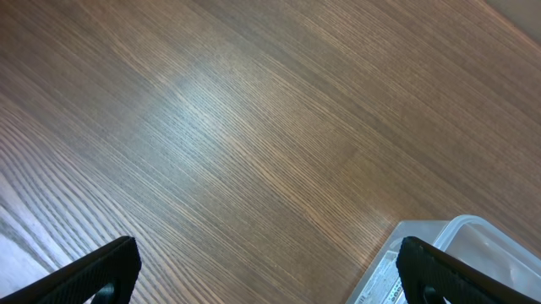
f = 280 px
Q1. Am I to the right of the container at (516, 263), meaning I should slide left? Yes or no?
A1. no

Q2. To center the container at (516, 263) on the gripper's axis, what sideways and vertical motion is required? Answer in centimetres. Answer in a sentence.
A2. The sideways and vertical offset from the gripper's axis to the container at (516, 263) is 29 centimetres right and 18 centimetres down.

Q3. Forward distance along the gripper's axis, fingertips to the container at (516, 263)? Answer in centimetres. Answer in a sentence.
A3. The along-axis distance from the fingertips to the container at (516, 263) works out to 16 centimetres.

